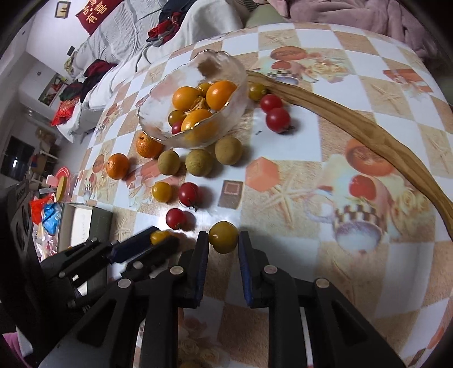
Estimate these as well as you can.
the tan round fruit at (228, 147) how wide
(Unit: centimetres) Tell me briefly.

The physical width of the tan round fruit at (228, 147) comes out to 2.4 centimetres.

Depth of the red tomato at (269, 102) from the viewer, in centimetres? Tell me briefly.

Seen from the camera, the red tomato at (269, 102) lies at a depth of 14.4 centimetres.

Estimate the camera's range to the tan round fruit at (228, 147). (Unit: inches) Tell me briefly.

The camera sees the tan round fruit at (228, 147) at a depth of 5.6 inches.

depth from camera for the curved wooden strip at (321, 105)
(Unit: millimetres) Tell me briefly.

The z-distance from the camera to the curved wooden strip at (321, 105) is 129 millimetres.

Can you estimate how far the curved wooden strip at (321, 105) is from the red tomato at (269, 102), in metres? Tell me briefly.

Straight-line distance, the red tomato at (269, 102) to the curved wooden strip at (321, 105): 0.051 metres.

